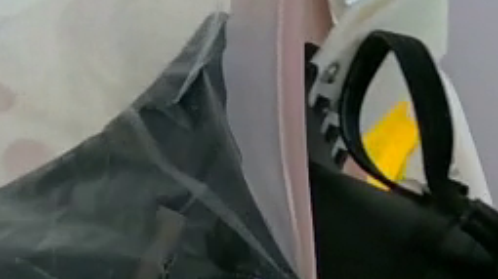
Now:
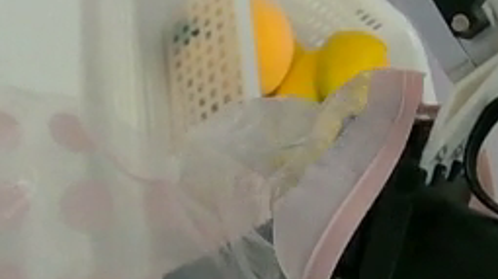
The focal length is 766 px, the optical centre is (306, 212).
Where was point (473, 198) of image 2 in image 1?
moved
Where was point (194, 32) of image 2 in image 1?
hidden
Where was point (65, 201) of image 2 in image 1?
out of view
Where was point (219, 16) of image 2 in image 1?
hidden
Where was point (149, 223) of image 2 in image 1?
out of view
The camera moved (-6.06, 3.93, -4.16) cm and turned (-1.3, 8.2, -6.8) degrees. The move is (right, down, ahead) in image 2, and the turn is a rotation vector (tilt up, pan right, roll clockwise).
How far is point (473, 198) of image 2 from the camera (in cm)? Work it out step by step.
In image 1: it moved, so can't triangulate
Depth by eye ≈ 25.7 cm
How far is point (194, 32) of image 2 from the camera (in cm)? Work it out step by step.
In image 1: hidden, so can't triangulate
Depth by eye ≈ 51.7 cm
